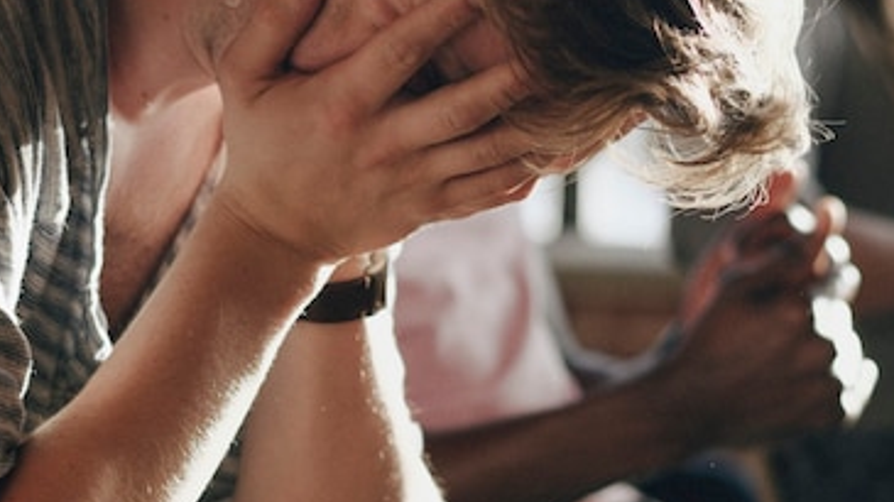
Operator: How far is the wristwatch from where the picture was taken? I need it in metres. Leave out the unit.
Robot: 1.67
